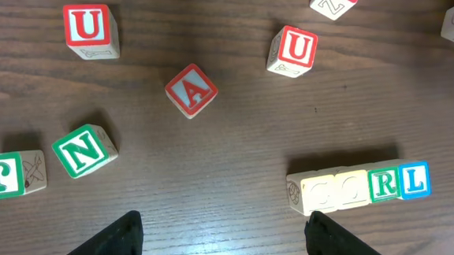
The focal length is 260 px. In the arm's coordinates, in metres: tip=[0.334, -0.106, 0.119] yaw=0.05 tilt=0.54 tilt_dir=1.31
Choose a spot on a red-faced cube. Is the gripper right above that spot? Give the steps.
Red-faced cube: pixel (191, 90)
Spot straight below the gripper: (194, 182)
Error right in the picture ≈ -0.005 m
Error up in the picture ≈ 0.072 m
Picture right, in the arm's axes = (cos(yaw), sin(yaw)) = (cos(0.05), sin(0.05)) = (0.999, 0.050)
Picture up, in the arm's axes = (-sin(yaw), cos(yaw)) = (-0.050, 0.999)
Move = error right × picture right + error up × picture up = -0.005 × (0.999, 0.050) + 0.072 × (-0.050, 0.999) = (-0.009, 0.072) m
Goal = tip + move = (0.334, -0.106) + (-0.009, 0.072) = (0.325, -0.034) m
Length of the move = √((-0.009)² + 0.072²) = 0.073 m
Lined up (within 0.02 m)? 0.073 ≥ 0.02, so no
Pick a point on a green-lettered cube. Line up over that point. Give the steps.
Green-lettered cube: pixel (84, 149)
Spot straight below the gripper: (194, 182)
Error right in the picture ≈ -0.080 m
Error up in the picture ≈ 0.027 m
Picture right, in the arm's axes = (cos(yaw), sin(yaw)) = (cos(0.05), sin(0.05)) = (0.999, 0.050)
Picture up, in the arm's axes = (-sin(yaw), cos(yaw)) = (-0.050, 0.999)
Move = error right × picture right + error up × picture up = -0.080 × (0.999, 0.050) + 0.027 × (-0.050, 0.999) = (-0.081, 0.023) m
Goal = tip + move = (0.334, -0.106) + (-0.081, 0.023) = (0.253, -0.083) m
Length of the move = √((-0.081)² + 0.023²) = 0.084 m
Lined up to begin with (within 0.02 m)? 0.084 ≥ 0.02, so no
